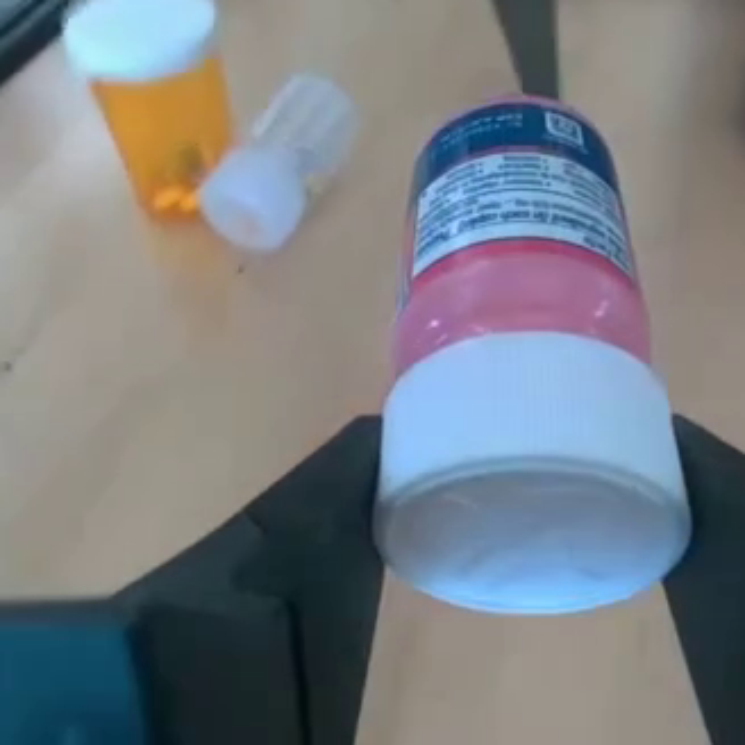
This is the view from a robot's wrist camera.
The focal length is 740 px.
Because of the pink bottle at (516, 269), which side of the frame is the safe lane, left or right?
1: left
2: right
1
Drawing a vertical divider line midway between the orange vial at (151, 94) and the pink bottle at (516, 269), which side of it is the orange vial at (151, 94) on, right or left?
1: left
2: right
1
If the picture were flipped upside down, would the pink bottle at (516, 269) be above the orange vial at (151, 94)?
1: yes
2: no
1
Cropping away the upper part of the picture bit by bit, which of the orange vial at (151, 94) or the pink bottle at (516, 269) is the last to remain?
1: the pink bottle
2: the orange vial
1
